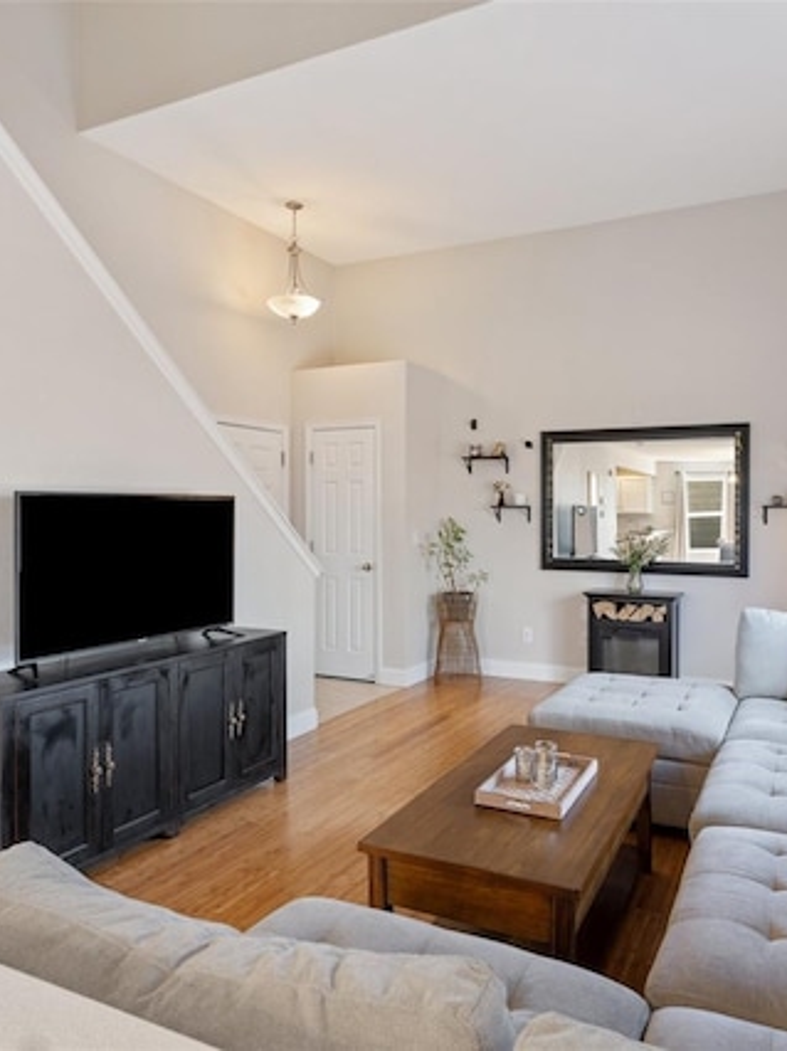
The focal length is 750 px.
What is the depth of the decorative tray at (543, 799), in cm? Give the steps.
Edges: (474, 803), (598, 761)
True size ≈ 40.7 cm
Size in the image = sqrt((598 - 474)^2 + (803 - 761)^2) = 131 px
Depth = focal length * true size / size in the image = 750 * 40.7 / 131 = 233.0 cm
